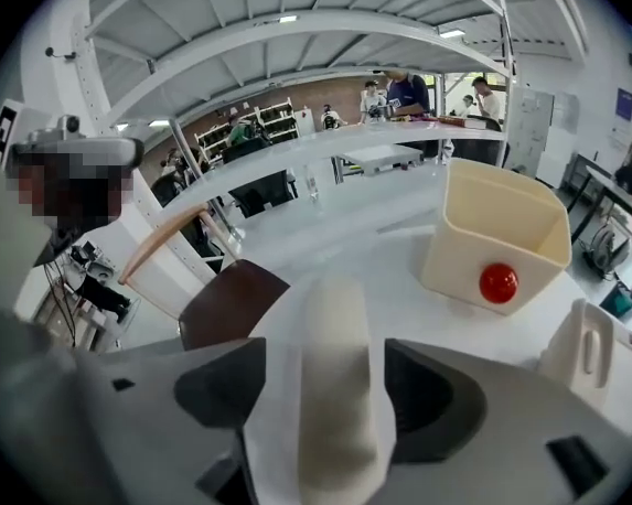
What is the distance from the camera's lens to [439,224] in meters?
0.11

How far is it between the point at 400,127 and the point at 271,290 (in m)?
0.89

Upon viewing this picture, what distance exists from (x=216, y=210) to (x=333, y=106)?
5.20 meters

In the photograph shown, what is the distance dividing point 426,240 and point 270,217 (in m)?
1.03

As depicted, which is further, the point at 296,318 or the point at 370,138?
the point at 370,138

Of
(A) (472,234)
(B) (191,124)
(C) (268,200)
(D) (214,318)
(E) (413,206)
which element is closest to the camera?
(A) (472,234)

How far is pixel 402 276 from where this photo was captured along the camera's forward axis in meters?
0.17

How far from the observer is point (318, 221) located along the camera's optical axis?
915mm

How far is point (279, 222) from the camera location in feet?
3.35

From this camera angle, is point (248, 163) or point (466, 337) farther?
point (248, 163)

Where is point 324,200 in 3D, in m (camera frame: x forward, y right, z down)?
(1.079, 0.058, -0.350)

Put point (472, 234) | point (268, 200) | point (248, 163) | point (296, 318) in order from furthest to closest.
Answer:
1. point (268, 200)
2. point (248, 163)
3. point (296, 318)
4. point (472, 234)

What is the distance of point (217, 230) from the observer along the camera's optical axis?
54.0cm

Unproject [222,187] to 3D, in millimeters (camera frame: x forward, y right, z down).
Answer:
(516, -325, -224)

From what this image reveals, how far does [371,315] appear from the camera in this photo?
0.15m

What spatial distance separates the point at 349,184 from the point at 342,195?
174mm

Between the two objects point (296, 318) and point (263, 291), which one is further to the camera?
point (263, 291)

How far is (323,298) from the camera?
0.527ft

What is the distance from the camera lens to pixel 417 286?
158 millimetres

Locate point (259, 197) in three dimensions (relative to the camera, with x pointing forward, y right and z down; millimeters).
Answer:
(1284, -457, -444)

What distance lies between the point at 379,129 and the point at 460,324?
0.80m

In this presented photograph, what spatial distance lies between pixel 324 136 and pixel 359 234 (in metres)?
0.51

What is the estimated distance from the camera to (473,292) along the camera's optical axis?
0.12m
